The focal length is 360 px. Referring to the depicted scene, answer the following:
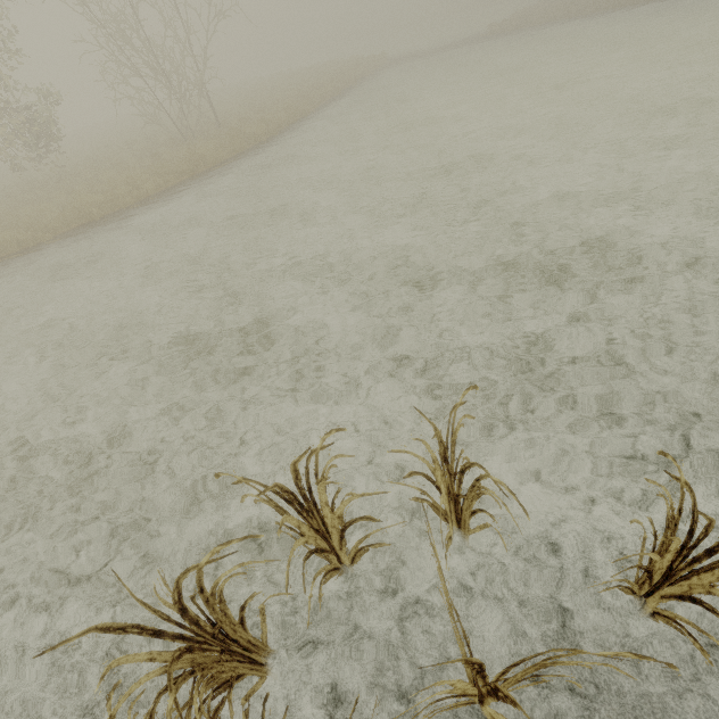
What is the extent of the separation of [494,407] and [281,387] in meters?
2.60

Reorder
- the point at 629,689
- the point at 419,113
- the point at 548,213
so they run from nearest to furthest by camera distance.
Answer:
1. the point at 629,689
2. the point at 548,213
3. the point at 419,113

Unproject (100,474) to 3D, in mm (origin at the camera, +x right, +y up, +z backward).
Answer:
(-3060, -1361, -4295)

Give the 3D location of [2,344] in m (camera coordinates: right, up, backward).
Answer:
(-7.17, 0.31, -7.29)

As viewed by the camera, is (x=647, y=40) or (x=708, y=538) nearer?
(x=708, y=538)

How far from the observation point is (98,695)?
274 cm

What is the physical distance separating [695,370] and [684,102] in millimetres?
9851

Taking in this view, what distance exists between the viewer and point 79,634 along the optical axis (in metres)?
1.41

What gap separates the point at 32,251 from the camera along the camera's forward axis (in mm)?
11139

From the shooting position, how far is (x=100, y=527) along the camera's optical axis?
379cm

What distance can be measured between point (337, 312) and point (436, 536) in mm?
3586

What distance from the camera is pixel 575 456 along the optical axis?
10.8ft

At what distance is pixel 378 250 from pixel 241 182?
25.3ft

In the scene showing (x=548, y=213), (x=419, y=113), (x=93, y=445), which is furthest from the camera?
(x=419, y=113)

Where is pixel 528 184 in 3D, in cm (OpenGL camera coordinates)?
(353, 366, -762)

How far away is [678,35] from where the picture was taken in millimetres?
14622

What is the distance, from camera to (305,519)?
7.52 ft

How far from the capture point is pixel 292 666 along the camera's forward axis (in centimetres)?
262

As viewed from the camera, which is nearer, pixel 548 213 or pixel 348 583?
pixel 348 583

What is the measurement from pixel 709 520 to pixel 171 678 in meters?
2.41

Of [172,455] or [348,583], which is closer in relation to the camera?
[348,583]

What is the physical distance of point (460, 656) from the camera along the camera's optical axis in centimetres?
247

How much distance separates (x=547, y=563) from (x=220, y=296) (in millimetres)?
6355
